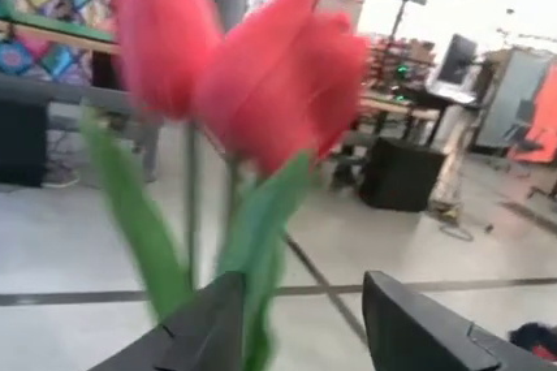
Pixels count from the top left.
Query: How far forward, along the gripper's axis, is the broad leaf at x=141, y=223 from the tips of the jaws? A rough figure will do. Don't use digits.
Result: Thirteen millimetres.
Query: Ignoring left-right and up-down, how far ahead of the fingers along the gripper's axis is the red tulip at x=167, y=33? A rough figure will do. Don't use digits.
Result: Nineteen millimetres.
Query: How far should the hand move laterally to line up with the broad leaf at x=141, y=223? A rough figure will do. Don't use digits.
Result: Left: forty-six millimetres.
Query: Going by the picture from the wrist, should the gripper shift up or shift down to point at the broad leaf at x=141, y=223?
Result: Up.
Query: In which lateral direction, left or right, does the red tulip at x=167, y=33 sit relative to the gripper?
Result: Left.
